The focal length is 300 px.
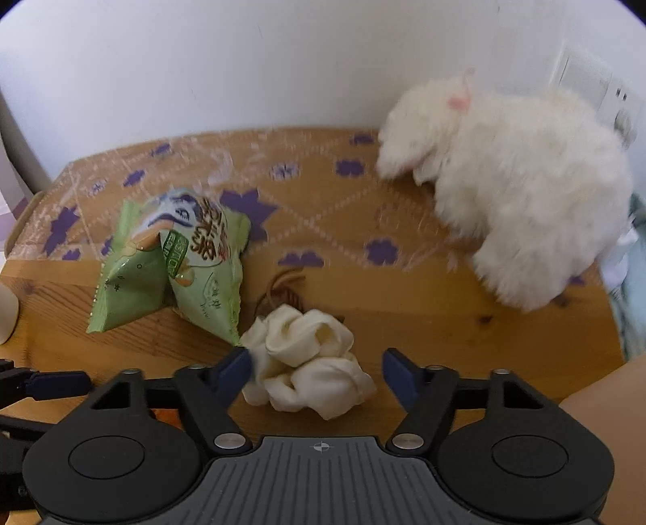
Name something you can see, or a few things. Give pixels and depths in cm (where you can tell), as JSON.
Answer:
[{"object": "wall socket", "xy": [597, 89]}, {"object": "brown hair tie", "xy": [282, 289]}, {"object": "white plush toy", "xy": [508, 198], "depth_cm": 15.1}, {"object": "cream scrunchie", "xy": [306, 355], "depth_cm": 13.7}]

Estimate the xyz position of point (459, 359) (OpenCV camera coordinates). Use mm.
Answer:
(92, 50, 181)

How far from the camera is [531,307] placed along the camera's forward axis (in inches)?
6.83

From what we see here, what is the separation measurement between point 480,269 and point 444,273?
0.093ft

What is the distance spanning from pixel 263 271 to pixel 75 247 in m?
0.227

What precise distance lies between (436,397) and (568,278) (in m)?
0.149

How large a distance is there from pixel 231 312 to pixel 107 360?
122mm

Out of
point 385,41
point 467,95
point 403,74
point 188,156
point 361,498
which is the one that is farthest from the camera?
point 188,156

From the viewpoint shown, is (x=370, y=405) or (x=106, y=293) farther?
(x=370, y=405)

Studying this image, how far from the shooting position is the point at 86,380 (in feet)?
0.540

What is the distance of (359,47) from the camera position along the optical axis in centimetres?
23.6

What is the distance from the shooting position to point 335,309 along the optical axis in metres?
0.203

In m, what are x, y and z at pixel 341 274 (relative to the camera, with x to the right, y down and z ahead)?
(0.014, -0.006, 0.216)

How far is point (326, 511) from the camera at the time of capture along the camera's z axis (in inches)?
1.53

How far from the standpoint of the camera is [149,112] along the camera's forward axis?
0.989 feet

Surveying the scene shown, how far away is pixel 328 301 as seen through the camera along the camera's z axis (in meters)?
0.206

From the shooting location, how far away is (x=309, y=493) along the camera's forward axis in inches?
1.70

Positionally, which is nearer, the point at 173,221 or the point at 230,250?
the point at 173,221
